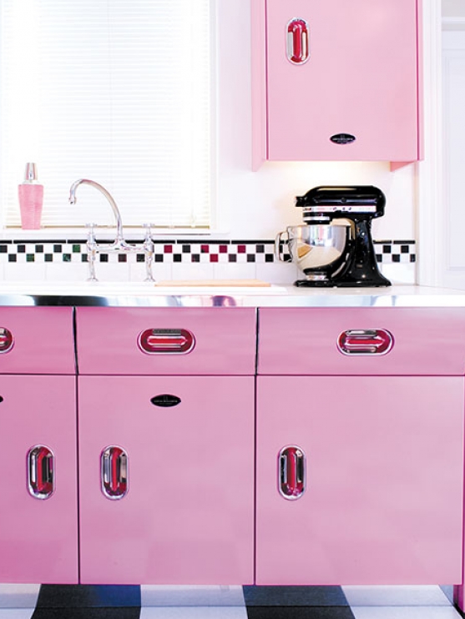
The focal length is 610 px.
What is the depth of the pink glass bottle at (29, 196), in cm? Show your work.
Endpoints: (30, 162), (30, 230)
Actual size: about 25.8 cm
Size in the image = 230 - 162 = 68 px
Depth = focal length * actual size / size in the image = 610 * 25.8 / 68 = 231.4 cm
